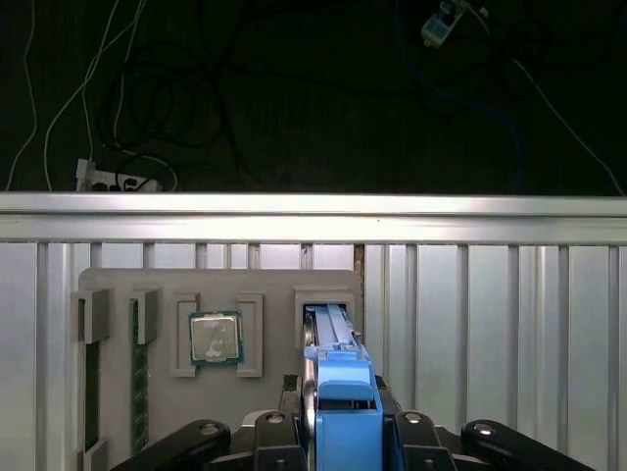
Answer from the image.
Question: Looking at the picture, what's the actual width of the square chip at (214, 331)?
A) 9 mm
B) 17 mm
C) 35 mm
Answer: C

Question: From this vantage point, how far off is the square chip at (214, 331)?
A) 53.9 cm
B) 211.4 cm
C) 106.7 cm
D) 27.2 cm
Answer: D

